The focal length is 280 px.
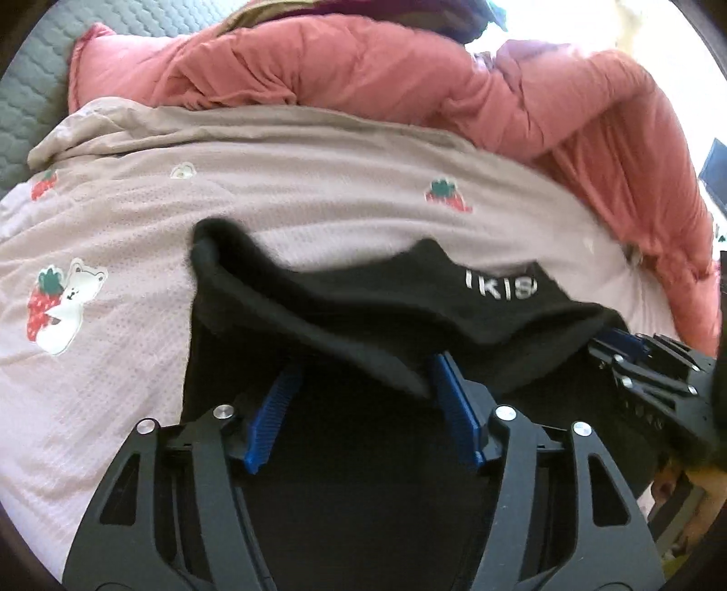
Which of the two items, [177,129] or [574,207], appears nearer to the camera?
[177,129]

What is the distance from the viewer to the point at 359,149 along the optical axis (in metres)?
0.326

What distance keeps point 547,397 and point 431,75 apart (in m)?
0.409

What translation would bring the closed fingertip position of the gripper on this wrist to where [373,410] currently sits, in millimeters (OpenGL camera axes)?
(5, -28, -7)

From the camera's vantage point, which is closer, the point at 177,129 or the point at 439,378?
the point at 439,378

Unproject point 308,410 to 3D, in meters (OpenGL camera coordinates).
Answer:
(-0.029, -0.062, -0.134)

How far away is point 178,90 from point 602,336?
0.570 metres

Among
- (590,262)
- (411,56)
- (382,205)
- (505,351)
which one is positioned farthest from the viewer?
(590,262)

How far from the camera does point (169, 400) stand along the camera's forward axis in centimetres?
12.2

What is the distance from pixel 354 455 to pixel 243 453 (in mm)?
80

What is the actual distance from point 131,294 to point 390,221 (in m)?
0.219

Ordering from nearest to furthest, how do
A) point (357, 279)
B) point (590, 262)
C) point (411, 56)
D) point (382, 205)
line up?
point (357, 279) < point (382, 205) < point (411, 56) < point (590, 262)

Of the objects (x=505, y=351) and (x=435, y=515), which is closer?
(x=435, y=515)

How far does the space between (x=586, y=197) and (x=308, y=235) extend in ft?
1.763

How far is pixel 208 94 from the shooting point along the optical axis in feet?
0.880

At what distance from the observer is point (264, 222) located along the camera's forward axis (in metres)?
0.212

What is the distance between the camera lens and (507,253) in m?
0.263

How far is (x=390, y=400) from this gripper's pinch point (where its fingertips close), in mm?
29

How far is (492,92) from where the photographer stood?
1.024 ft

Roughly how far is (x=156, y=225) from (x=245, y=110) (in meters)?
0.216

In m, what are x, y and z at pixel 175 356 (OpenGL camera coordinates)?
(-0.114, -0.040, -0.139)

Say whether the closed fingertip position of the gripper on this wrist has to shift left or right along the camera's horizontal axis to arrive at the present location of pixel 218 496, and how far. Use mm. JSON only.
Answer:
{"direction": "left", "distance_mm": 33}

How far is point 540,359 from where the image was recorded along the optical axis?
0.491 feet

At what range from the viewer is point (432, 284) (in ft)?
0.674

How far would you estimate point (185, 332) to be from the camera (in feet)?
0.490

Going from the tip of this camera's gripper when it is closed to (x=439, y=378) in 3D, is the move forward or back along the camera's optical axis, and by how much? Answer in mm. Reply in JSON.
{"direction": "back", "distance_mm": 23}

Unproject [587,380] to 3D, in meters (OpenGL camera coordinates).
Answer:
(0.179, -0.072, -0.163)
